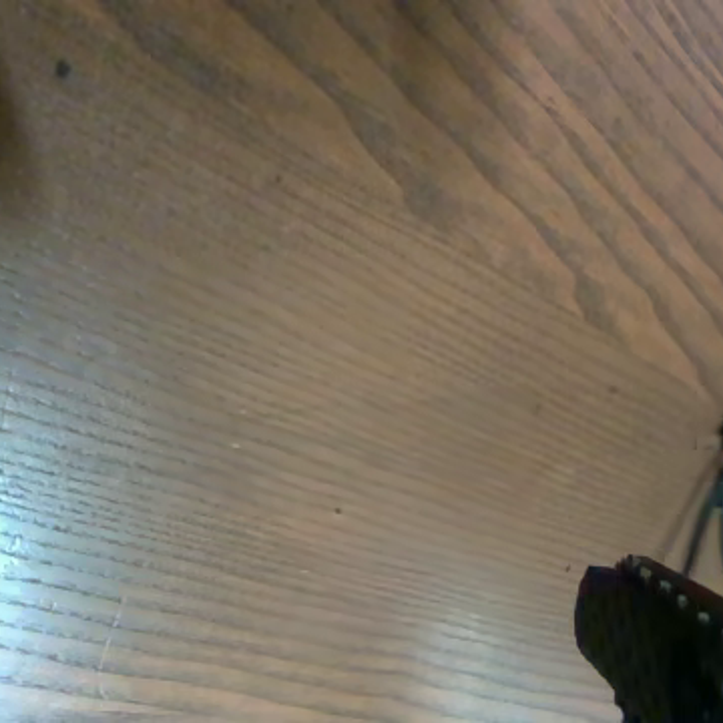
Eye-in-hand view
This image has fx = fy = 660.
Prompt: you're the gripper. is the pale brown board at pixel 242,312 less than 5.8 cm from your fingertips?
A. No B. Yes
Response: A.

